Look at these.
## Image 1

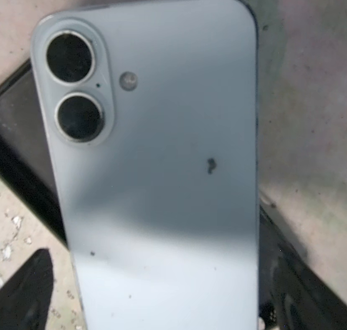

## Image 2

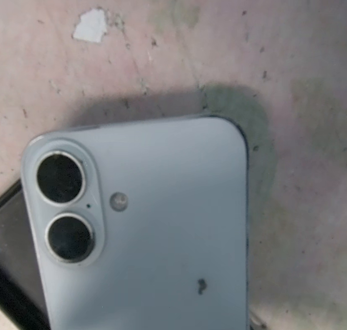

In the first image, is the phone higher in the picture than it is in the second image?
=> yes
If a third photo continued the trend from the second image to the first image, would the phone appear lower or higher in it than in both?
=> higher
